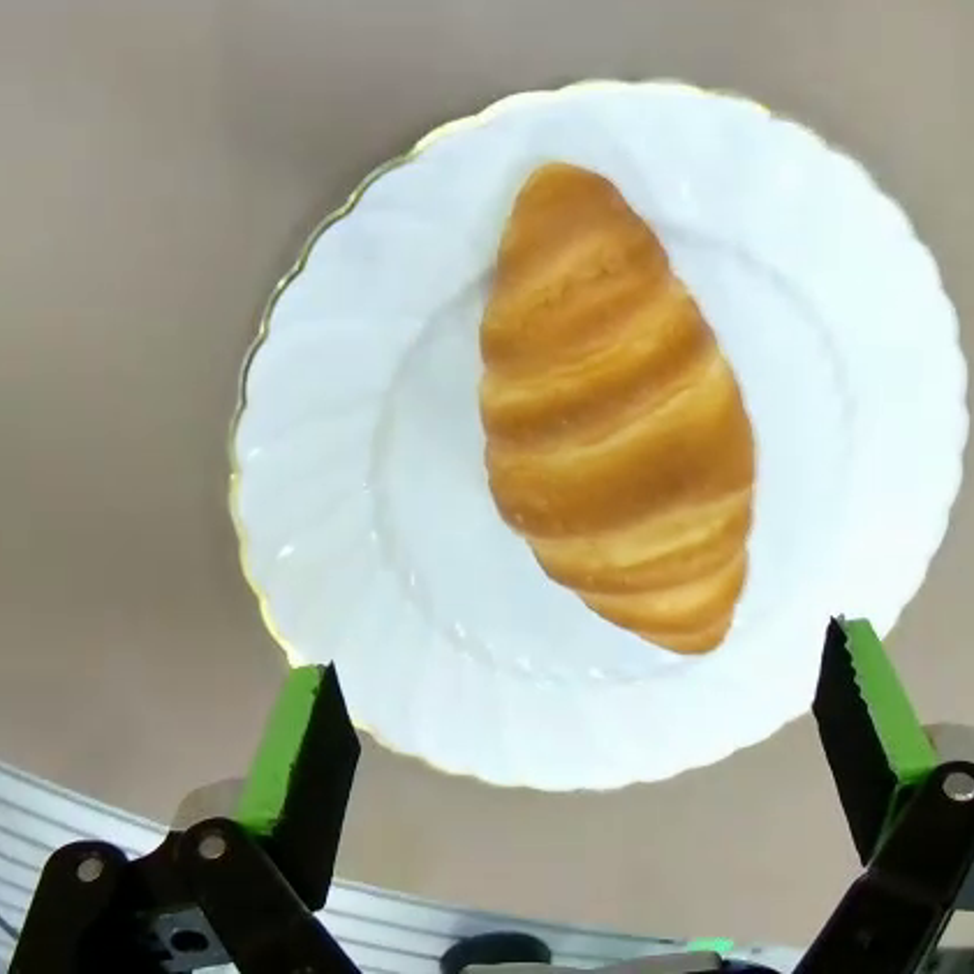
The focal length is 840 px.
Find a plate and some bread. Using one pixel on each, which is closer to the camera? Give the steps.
Plate: at (385, 567), depth ≈ 24.0 cm
Bread: at (621, 454), depth ≈ 19.8 cm
Compare the depths: 19.8 < 24.0
Closer: bread
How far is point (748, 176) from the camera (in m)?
0.21
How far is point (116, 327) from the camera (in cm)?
21.4
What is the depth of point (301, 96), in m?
0.20
